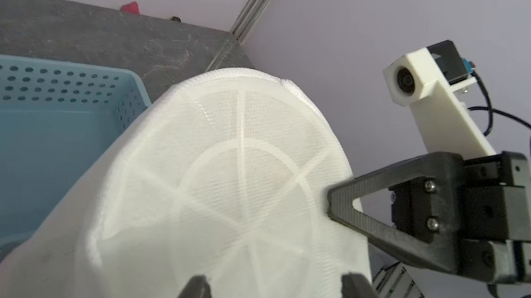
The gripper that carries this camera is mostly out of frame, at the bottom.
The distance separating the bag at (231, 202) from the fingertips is 6.3 centimetres.
